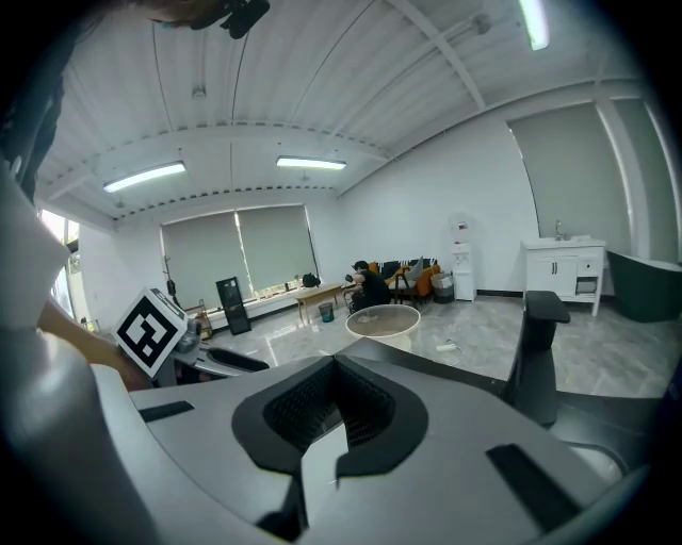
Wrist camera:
- What distance separates the point at (x=270, y=180) from the camera? Reply in plain English.
- That's 2.8 m.
- Please report the distance between the lens and the point at (x=380, y=157). Reply in plain English.
- Estimated at 2.4 m.
- Which is the far one, the point at (x=487, y=236) or the point at (x=246, y=216)? Reply in plain English.
- The more distant is the point at (x=246, y=216).
- closest to cam between the point at (x=309, y=250) and the point at (x=258, y=286)? Reply in plain English.
- Should be the point at (x=258, y=286).
- Report the depth value at the point at (x=405, y=314). Reply in plain English.
- The depth is 1.4 m.
